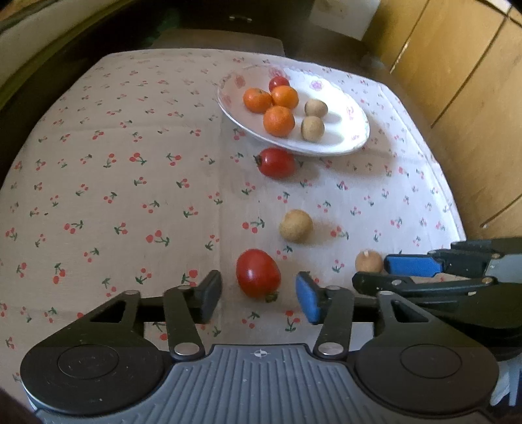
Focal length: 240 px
Query: If the robot picked up the red tomato at pixel (258, 274) and set it down at the white flowered plate at pixel (346, 127), would the object move farther from the camera or closer to the camera?
Result: Farther
Query: Relative to the red tomato at pixel (258, 274), tell me if the white flowered plate at pixel (346, 127) is right or left in the image.
Result: Right
Query: Does the red tomato at pixel (258, 274) have a width below 6 centimetres?
Result: Yes
Query: Tell me whether the white flowered plate at pixel (346, 127) needs to go down or up in the image to reach the red tomato at pixel (258, 274).
Result: Down
